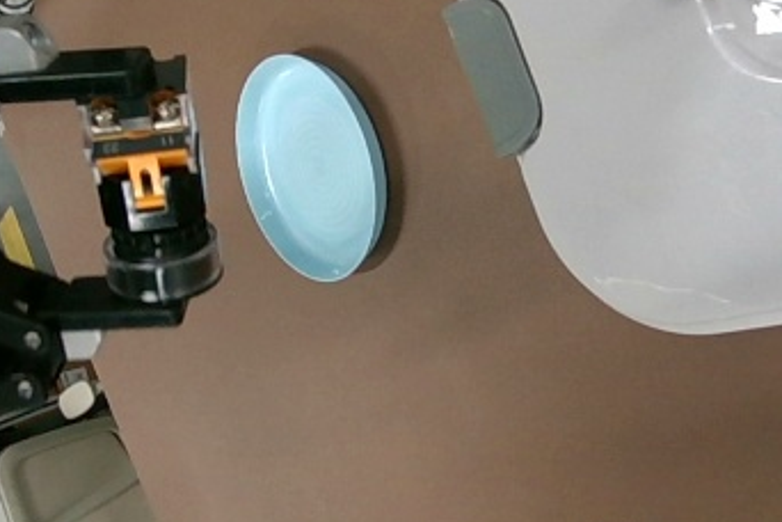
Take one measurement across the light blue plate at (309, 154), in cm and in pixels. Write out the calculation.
Actual size ≈ 18.2 cm
Edge pixels: (274, 56), (347, 273)
Size in the image = sqrt((347 - 274)^2 + (273 - 56)^2) = 229 px
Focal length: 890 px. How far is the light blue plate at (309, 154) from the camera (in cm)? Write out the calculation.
Depth = focal length * actual size / size in the image = 890 * 18.2 / 229 = 70.7 cm
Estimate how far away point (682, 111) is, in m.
0.30
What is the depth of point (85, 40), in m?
1.00
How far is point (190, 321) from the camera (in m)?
0.98
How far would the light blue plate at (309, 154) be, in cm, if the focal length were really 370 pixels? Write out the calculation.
Depth = focal length * actual size / size in the image = 370 * 18.2 / 229 = 29.4 cm
